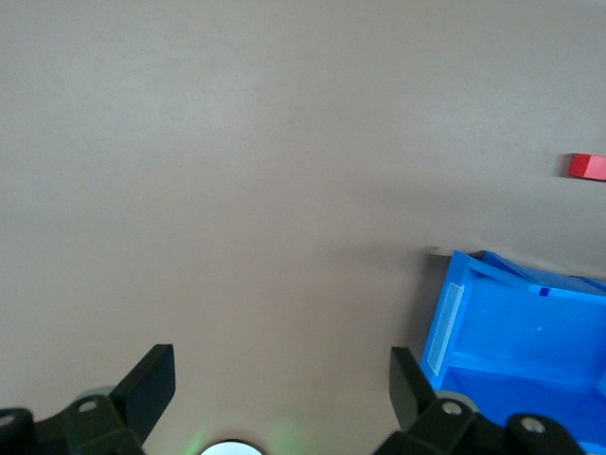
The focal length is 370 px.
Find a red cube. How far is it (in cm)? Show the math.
Location: (587, 167)
Opposite edges: (586, 178), (589, 154)
Span in pixels = √((589 − 586)² + (178 − 154)²) = 24 px
True span ≈ 3.5 cm
Distance from the camera = focal length × true span ÷ span in pixels = 370 × 3.5 ÷ 24 = 54.0 cm
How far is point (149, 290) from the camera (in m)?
0.628
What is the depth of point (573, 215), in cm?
59.2
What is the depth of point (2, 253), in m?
0.616
